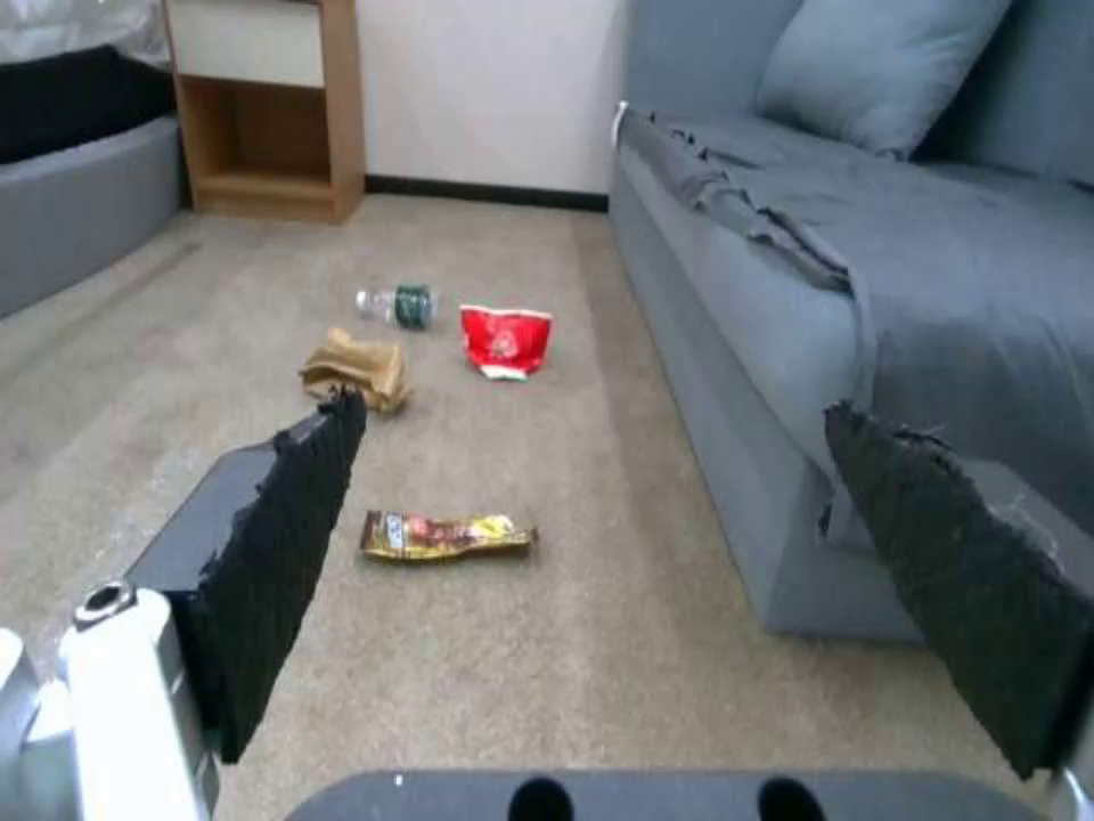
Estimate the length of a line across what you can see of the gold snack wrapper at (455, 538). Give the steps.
Actual size ≈ 20.7 cm
Endpoints: (363, 535), (535, 541)
Size in the image = √((535 − 363)² + (541 − 535)²) = 172 px
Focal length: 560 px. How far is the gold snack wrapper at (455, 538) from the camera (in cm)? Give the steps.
Depth = focal length × actual size / size in the image = 560 × 20.7 / 172 = 67.4 cm
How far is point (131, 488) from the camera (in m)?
0.70
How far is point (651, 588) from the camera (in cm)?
66.4
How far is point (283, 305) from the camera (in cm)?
114.3
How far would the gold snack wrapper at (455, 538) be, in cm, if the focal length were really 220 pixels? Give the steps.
Depth = focal length × actual size / size in the image = 220 × 20.7 / 172 = 26.5 cm
